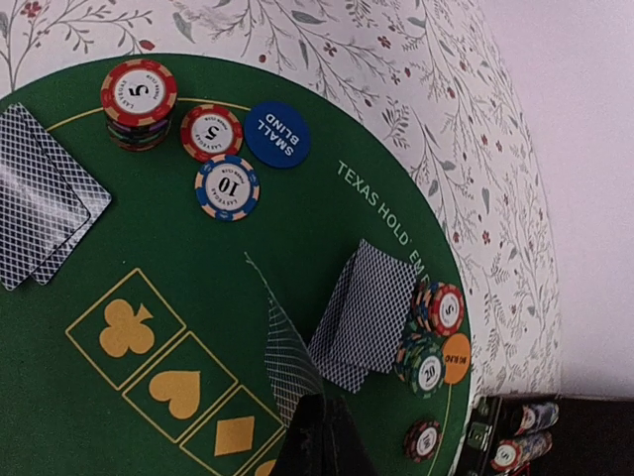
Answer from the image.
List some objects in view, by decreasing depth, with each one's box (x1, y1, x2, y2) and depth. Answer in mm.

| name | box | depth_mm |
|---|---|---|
| floral tablecloth | [0, 0, 561, 394] | 330 |
| red poker chip | [490, 440, 521, 472] | 292 |
| orange big blind button | [443, 333, 471, 385] | 285 |
| red poker chip | [430, 285, 465, 336] | 242 |
| blue poker chip | [245, 101, 311, 169] | 214 |
| blue poker chip | [195, 155, 261, 221] | 191 |
| red poker chip | [180, 104, 244, 163] | 190 |
| green poker mat | [0, 55, 471, 476] | 157 |
| red poker chip | [101, 59, 177, 127] | 141 |

